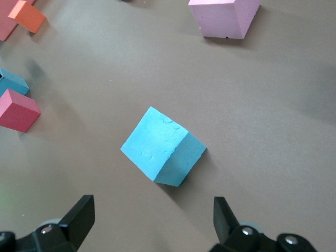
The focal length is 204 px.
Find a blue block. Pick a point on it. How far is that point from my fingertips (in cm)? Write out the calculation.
Where the fingertips would meet: pixel (155, 200), depth ≈ 16.4 cm
Blue block: pixel (162, 153), depth ≈ 20.7 cm
Ahead = object depth - fingertip depth = 20.7 - 16.4 = 4.3 cm
Right of the fingertips ≈ 0.4 cm
Down from the fingertips ≈ -3.3 cm
Distance = √(ahead² + right² + down²) = √(4.3² + 0.4² + (-3.3)²) = 5.4 cm
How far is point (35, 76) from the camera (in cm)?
54.0
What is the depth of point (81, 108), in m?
0.40
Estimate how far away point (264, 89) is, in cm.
24.1
